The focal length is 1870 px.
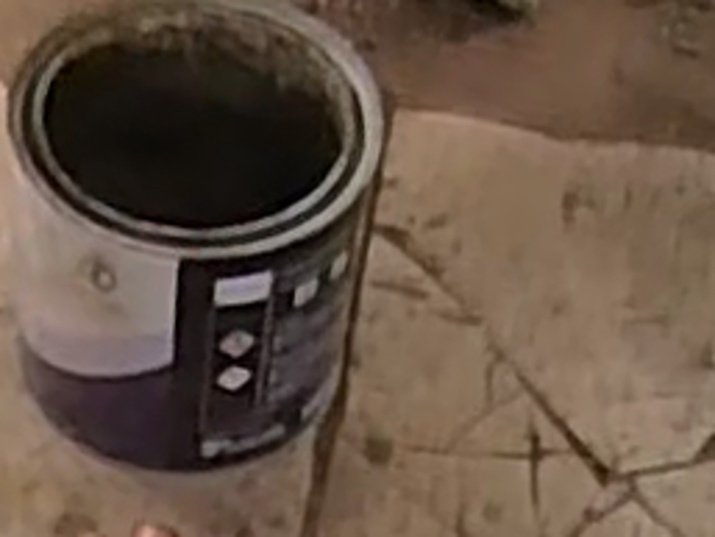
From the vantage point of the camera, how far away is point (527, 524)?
80.4cm

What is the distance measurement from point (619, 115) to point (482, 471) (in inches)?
8.66

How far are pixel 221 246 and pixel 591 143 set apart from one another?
0.290 meters

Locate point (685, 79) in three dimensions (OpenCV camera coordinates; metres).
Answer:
(0.163, -0.094, 0.958)

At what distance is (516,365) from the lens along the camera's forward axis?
0.851 m

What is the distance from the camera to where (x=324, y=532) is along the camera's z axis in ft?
2.589

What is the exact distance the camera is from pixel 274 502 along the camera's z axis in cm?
79.4

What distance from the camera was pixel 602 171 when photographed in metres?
0.920

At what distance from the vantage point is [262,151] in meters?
0.840

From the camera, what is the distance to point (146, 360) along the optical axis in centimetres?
72.6

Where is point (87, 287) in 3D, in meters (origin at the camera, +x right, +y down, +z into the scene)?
(-0.104, 0.007, 0.715)

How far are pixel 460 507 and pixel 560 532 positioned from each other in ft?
0.144

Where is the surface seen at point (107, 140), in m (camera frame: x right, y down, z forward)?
(-0.111, -0.057, 0.829)

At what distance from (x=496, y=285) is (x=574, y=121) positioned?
0.368ft

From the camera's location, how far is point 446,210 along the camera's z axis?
897mm

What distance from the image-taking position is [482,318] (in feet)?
2.832

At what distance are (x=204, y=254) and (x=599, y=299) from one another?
245 mm

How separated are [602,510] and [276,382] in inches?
6.19

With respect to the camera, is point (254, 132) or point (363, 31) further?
point (363, 31)
